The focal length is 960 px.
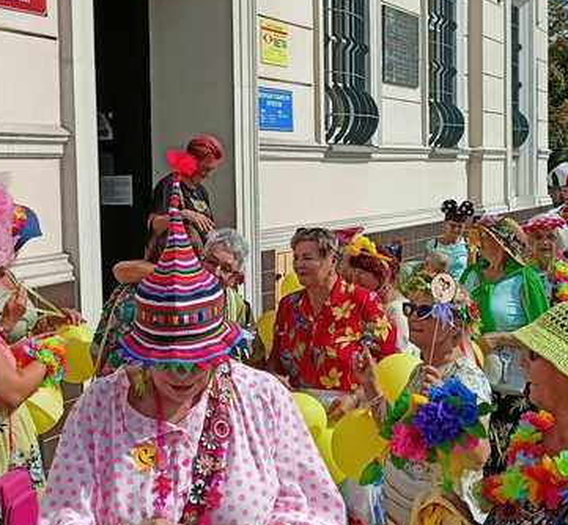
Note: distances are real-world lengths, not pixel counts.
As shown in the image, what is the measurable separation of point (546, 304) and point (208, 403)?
3.47m

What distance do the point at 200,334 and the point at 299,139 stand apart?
604 centimetres

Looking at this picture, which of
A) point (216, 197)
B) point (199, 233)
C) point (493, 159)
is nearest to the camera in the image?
point (199, 233)

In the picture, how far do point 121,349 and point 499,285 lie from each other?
339 cm

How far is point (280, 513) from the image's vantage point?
2.23 metres

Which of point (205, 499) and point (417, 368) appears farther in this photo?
point (417, 368)

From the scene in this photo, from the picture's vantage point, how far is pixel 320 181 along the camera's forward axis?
27.6ft

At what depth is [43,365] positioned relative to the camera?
11.2 feet

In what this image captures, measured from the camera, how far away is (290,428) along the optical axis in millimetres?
2286

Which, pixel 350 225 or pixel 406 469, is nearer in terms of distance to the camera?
pixel 406 469

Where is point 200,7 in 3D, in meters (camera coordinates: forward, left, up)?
(7.03, 0.61, 1.88)

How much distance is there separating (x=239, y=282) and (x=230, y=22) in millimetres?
2874

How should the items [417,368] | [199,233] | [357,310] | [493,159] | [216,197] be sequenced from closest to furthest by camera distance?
1. [417,368]
2. [357,310]
3. [199,233]
4. [216,197]
5. [493,159]

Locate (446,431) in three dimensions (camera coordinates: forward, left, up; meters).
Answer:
(2.62, -0.44, -0.46)

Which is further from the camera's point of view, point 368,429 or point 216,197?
point 216,197

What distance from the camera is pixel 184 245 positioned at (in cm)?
216

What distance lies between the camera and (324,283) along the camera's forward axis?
4420 millimetres

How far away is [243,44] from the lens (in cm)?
705

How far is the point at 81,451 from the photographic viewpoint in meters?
2.16

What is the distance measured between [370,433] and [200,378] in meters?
1.68

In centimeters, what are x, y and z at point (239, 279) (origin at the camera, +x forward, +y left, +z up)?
(469, 22, -8)

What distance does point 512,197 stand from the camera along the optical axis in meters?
14.0

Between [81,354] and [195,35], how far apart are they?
3.54m
